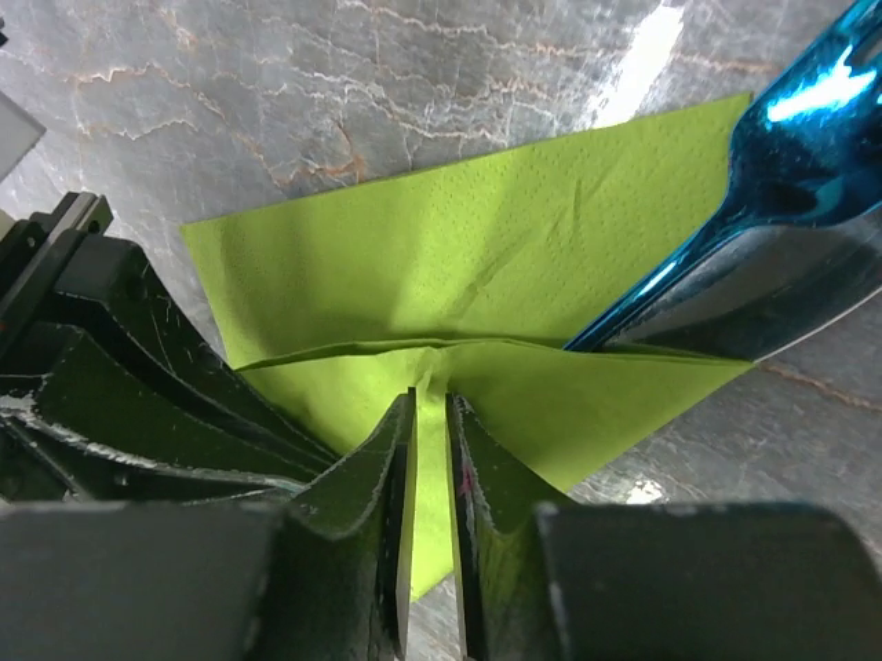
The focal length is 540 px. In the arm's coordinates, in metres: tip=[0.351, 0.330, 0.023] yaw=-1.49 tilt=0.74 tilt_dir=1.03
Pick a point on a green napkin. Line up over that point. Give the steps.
Green napkin: pixel (436, 281)
Where the gripper would land: (439, 400)
Offset right in the image ≈ -0.003 m
Offset up in the image ≈ 0.033 m
Image right, in the arm's axes = (cos(yaw), sin(yaw)) = (cos(-1.49), sin(-1.49)) = (0.081, -0.997)
Image up, in the arm's axes = (-sin(yaw), cos(yaw)) = (0.997, 0.081)
Move = offset right * image right + offset up * image up = -0.003 * (0.081, -0.997) + 0.033 * (0.997, 0.081) = (0.033, 0.006) m
New position = tip + move = (0.351, 0.330) + (0.033, 0.006) = (0.384, 0.336) m
Length of the move = sqrt(0.033^2 + 0.006^2) = 0.034 m
Lined up already (within 0.02 m)? 0.034 >= 0.02, so no
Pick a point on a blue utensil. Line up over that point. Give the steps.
Blue utensil: pixel (806, 143)
Where the gripper would land: (439, 400)
Offset right in the image ≈ 0.070 m
Offset up in the image ≈ 0.074 m
Image right, in the arm's axes = (cos(yaw), sin(yaw)) = (cos(-1.49), sin(-1.49)) = (0.081, -0.997)
Image up, in the arm's axes = (-sin(yaw), cos(yaw)) = (0.997, 0.081)
Move = offset right * image right + offset up * image up = 0.070 * (0.081, -0.997) + 0.074 * (0.997, 0.081) = (0.079, -0.064) m
New position = tip + move = (0.351, 0.330) + (0.079, -0.064) = (0.430, 0.266) m
Length of the move = sqrt(0.079^2 + (-0.064)^2) = 0.102 m
Lined up already (within 0.02 m)? 0.102 >= 0.02, so no
